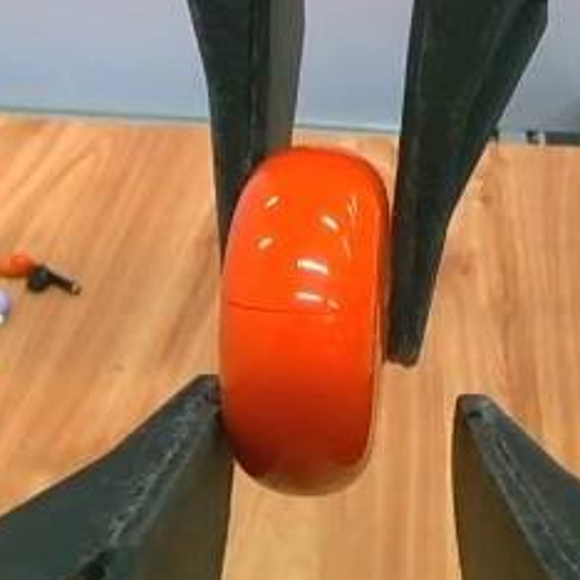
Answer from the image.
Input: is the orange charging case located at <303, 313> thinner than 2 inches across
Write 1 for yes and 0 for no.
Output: 1
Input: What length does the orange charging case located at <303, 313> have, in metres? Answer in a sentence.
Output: The longest side of the orange charging case located at <303, 313> is approximately 0.04 metres.
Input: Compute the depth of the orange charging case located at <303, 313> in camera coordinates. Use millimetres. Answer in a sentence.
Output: In this image, the depth of the orange charging case located at <303, 313> is roughly 117 millimetres.
